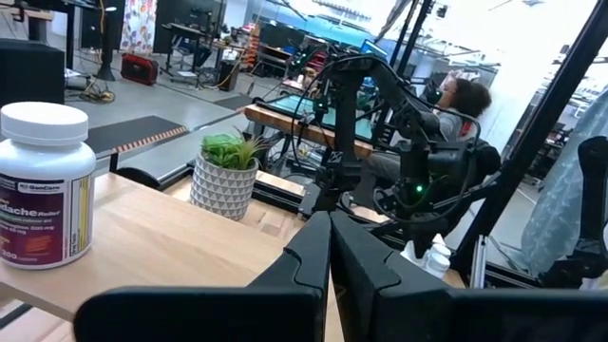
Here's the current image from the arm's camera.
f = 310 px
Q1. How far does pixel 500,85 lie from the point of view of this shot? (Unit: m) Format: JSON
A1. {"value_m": 4.556}

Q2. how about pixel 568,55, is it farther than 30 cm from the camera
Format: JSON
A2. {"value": true}

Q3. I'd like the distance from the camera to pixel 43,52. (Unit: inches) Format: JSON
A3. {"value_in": 105.7}

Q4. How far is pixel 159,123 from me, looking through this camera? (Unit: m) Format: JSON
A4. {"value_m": 3.436}

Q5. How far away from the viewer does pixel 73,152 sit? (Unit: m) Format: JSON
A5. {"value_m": 0.243}

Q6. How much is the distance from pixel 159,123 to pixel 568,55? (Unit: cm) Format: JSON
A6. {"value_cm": 358.5}

